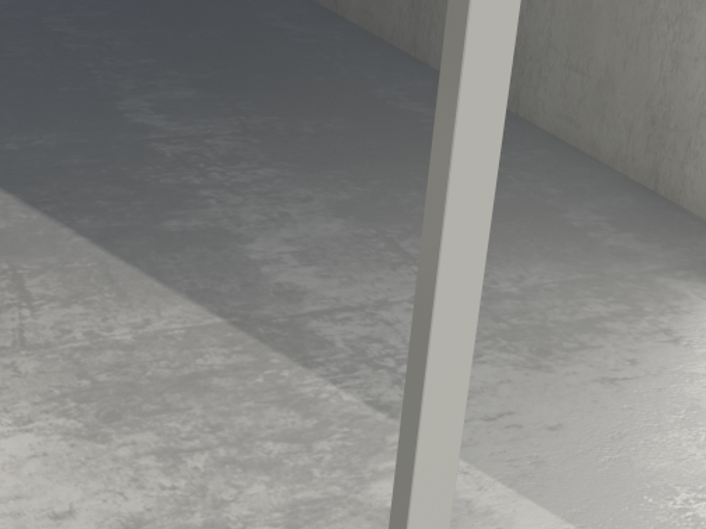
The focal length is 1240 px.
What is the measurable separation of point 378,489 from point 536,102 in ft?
9.89

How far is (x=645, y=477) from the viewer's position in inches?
113

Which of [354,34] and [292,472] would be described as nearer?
[292,472]

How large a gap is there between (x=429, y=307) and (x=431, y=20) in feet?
17.1

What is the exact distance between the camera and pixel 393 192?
4478 mm

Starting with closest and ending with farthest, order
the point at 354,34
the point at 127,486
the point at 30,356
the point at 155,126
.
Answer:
the point at 127,486 → the point at 30,356 → the point at 155,126 → the point at 354,34

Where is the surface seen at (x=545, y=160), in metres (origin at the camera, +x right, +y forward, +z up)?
(0.77, 4.97, 0.42)

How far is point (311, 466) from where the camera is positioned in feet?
9.16

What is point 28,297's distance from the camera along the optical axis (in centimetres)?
345

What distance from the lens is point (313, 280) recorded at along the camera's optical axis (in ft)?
12.2

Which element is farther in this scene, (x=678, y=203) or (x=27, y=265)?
(x=678, y=203)

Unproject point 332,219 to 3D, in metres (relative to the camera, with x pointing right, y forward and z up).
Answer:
(-0.07, 4.19, 0.15)

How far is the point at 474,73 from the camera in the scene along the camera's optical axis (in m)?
1.04

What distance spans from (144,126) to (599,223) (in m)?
1.84

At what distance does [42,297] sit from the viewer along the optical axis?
346 cm

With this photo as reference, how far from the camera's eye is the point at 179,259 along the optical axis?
3.77 m

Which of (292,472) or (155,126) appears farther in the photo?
(155,126)

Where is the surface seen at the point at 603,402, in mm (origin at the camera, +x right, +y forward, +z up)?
(638, 3180, -351)

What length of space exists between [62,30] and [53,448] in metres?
3.94

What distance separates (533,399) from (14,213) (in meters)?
1.84

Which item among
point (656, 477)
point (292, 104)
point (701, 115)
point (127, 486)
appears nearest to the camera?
point (127, 486)

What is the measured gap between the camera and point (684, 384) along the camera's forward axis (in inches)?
130

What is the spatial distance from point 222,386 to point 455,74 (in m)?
2.13
